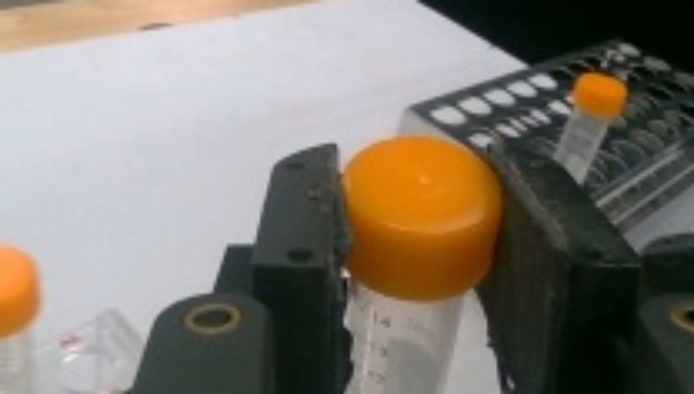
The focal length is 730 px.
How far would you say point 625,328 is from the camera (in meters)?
0.076

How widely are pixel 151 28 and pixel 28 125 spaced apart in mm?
190

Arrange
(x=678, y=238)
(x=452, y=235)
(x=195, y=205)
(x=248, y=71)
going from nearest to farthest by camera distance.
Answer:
(x=452, y=235) < (x=678, y=238) < (x=195, y=205) < (x=248, y=71)

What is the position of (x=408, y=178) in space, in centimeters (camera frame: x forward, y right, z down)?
(9.5, 0.8, -0.2)

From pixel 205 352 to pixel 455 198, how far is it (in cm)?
4.0

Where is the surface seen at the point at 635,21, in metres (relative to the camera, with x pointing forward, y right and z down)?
(1.154, 0.458, -0.278)

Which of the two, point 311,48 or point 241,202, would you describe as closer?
point 241,202

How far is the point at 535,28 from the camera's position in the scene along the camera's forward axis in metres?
1.311

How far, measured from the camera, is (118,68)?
18.96 inches

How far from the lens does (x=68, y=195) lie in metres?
0.372

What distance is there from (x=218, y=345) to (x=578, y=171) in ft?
0.959

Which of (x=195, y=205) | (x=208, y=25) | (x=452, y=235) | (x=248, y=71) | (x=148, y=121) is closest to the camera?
(x=452, y=235)

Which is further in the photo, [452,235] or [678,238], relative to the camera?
[678,238]

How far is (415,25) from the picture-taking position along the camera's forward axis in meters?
0.654

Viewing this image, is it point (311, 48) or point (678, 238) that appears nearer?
point (678, 238)

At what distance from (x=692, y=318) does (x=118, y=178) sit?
36.0cm

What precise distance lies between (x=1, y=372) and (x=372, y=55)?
0.453 m

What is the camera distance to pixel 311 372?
0.078 metres

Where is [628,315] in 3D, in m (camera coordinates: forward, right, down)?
(0.075, 0.029, 0.012)

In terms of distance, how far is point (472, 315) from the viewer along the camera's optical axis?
0.370m

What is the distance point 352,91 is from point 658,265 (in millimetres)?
314

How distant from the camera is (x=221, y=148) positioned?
0.437 meters

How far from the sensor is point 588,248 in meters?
0.075
